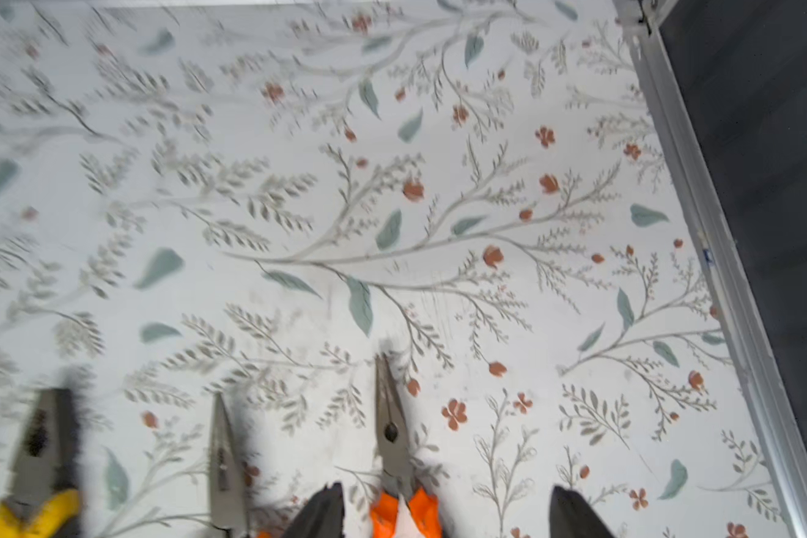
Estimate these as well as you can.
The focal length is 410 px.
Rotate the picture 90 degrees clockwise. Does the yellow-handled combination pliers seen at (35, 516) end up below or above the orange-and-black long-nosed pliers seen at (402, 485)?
above
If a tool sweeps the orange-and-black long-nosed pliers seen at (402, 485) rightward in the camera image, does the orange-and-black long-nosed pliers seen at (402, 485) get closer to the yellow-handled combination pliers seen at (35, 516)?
no
